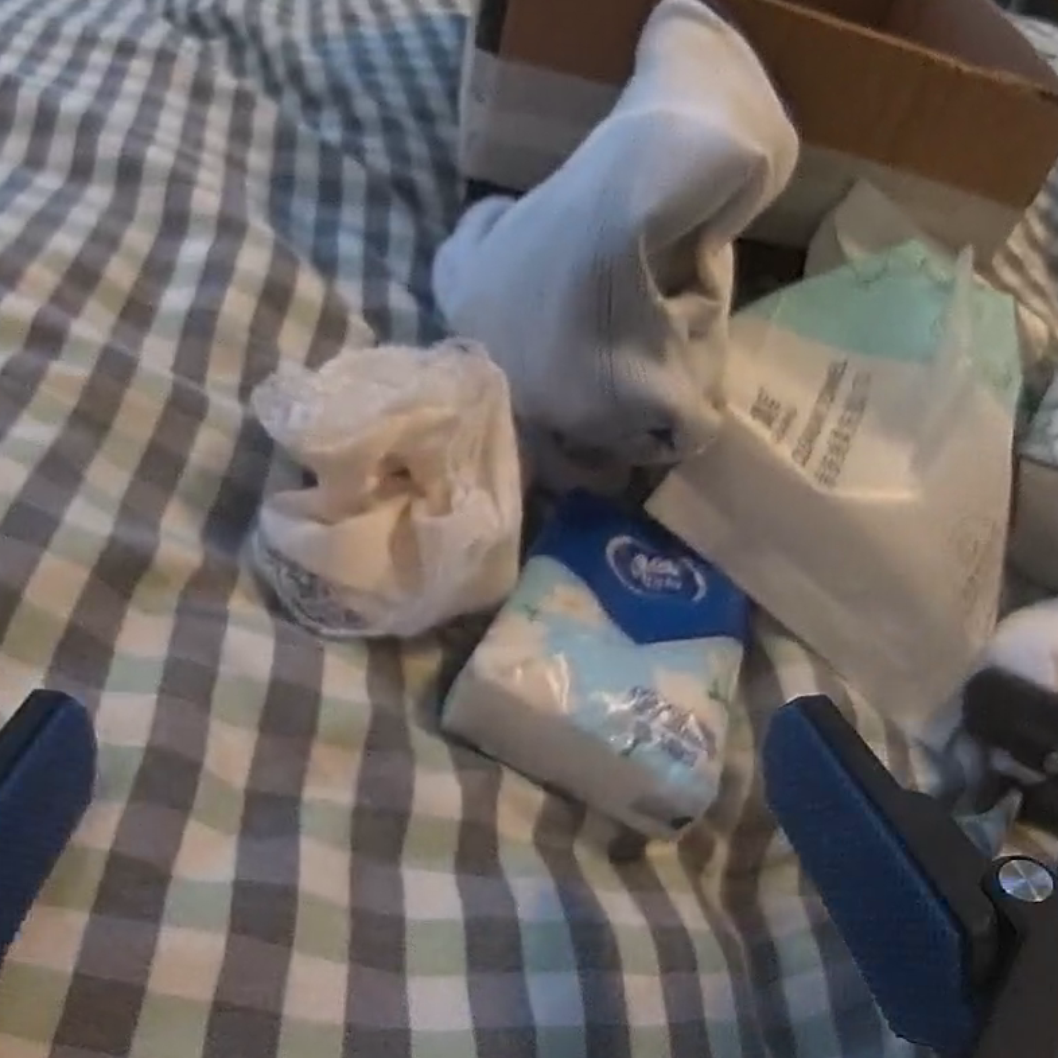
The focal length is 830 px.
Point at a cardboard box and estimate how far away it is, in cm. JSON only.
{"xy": [914, 89], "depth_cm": 20.8}
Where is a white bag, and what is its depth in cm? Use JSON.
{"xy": [405, 526], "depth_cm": 15.9}
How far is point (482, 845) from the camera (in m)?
0.133
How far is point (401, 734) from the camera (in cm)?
14.5
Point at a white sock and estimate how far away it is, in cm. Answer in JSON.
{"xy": [592, 283], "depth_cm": 16.4}
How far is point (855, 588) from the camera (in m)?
0.173
